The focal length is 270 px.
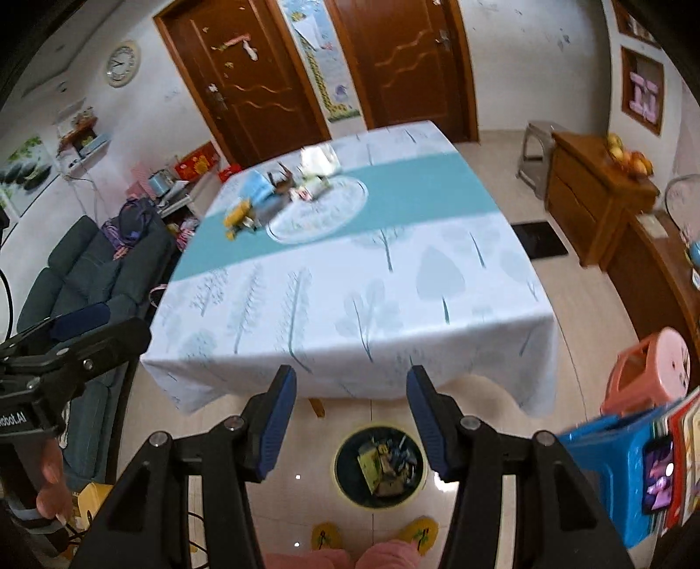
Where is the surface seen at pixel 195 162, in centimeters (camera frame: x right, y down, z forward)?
(-125.6, -112.3, 168.4)

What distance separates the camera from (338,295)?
0.34 meters

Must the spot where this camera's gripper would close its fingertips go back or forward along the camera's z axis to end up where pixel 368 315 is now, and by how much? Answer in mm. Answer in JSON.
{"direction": "forward", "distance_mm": 178}

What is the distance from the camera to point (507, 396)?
2.478 ft

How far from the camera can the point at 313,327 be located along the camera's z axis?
1.052 ft

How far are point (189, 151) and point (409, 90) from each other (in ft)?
6.39

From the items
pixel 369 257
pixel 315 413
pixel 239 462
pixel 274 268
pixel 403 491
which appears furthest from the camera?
pixel 315 413

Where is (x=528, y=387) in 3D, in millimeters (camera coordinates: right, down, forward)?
(270, 130, 326)

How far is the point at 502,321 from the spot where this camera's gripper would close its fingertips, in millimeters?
208

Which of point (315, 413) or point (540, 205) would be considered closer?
point (315, 413)

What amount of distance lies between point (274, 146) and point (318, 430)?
2257mm

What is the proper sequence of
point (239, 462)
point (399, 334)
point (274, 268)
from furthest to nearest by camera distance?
1. point (274, 268)
2. point (399, 334)
3. point (239, 462)

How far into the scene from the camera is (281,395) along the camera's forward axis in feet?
0.32

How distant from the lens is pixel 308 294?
1.163ft

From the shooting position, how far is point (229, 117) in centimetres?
174.6

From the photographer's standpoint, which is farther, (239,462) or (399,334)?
(399,334)

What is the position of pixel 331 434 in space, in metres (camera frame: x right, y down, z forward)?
(-0.068, 0.469, 0.860)

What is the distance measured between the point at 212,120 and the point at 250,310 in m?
2.17

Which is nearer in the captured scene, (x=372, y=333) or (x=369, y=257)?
(x=372, y=333)

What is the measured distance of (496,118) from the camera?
1609mm

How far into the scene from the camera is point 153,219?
4.997 feet

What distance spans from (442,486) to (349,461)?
323 mm

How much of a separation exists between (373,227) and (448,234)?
0.11 m

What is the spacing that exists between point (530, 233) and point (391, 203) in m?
1.12

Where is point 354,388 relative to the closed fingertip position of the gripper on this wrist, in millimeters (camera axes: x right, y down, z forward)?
(4, 95, 263)

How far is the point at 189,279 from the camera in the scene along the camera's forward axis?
0.48 metres

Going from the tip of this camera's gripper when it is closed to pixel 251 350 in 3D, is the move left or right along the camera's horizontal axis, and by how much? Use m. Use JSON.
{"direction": "left", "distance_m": 0.130}
